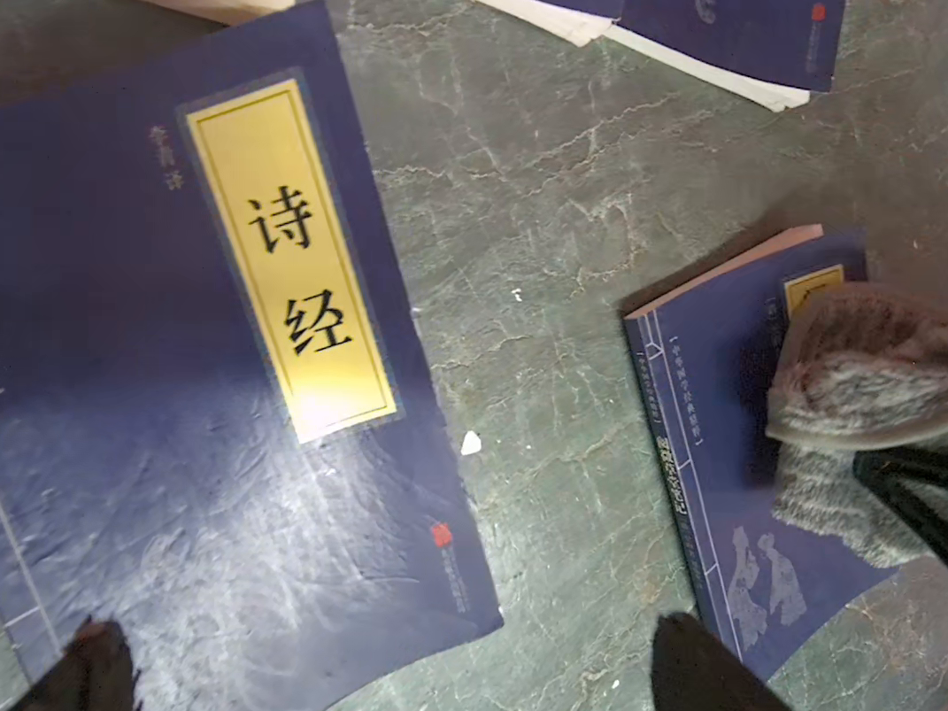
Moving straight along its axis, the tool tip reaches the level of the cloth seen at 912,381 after 14 cm.
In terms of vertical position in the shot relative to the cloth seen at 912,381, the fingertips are further down.
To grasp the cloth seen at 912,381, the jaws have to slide right.
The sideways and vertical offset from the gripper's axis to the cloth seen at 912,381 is 21 cm right and 5 cm down.
